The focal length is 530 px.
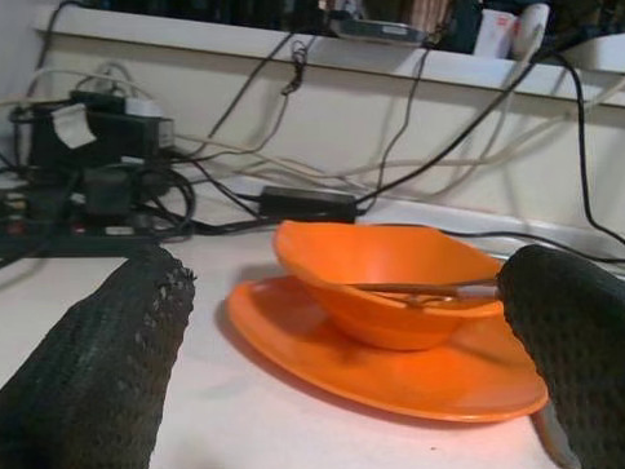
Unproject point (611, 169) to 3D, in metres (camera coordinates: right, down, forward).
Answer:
(0.399, -0.086, 0.698)

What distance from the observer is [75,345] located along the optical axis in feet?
0.221

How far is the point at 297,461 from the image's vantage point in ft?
0.916

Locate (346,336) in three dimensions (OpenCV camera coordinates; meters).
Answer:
(0.025, 0.075, 0.385)

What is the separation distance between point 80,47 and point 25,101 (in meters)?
0.161

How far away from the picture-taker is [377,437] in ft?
0.994

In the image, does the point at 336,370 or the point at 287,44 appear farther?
the point at 287,44

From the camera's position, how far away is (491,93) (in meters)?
0.696

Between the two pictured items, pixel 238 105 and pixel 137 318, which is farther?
pixel 238 105

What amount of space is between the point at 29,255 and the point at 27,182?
0.691 ft

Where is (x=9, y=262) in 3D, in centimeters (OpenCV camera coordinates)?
(-23.4, 2.2, 40.2)

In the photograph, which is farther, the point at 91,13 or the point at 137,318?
the point at 91,13

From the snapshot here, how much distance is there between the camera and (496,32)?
711 mm

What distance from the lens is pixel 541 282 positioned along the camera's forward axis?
0.089 meters

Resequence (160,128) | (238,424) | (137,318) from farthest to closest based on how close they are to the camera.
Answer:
(160,128)
(238,424)
(137,318)

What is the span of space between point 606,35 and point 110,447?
2.384 ft

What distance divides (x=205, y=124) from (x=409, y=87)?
30.0 centimetres

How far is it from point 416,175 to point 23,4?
591mm

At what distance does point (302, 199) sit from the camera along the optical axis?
70.2 centimetres

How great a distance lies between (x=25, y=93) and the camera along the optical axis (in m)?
0.695

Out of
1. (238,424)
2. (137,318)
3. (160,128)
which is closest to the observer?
(137,318)

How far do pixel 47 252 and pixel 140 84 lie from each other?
38.2cm

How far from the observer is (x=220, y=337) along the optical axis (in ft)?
1.256
